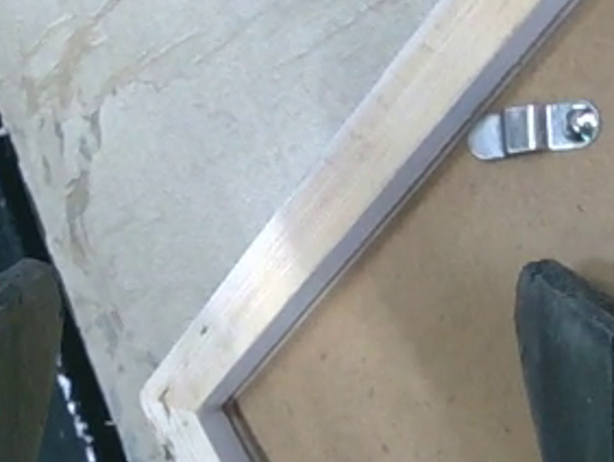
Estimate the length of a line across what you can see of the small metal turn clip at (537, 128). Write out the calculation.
Physical size ≈ 2.2 cm
Endpoints: (470, 138), (599, 120)
Size in pixels = √((599 − 470)² + (138 − 120)²) = 130 px
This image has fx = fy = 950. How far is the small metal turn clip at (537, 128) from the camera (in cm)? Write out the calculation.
Distance from the camera = focal length × physical size / size in pixels = 950 × 2.2 / 130 = 16.1 cm
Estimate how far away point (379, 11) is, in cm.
19.4
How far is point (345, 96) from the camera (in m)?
0.200
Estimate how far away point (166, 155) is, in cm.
24.0
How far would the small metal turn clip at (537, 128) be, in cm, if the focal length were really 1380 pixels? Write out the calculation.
Distance from the camera = focal length × physical size / size in pixels = 1380 × 2.2 / 130 = 23.4 cm
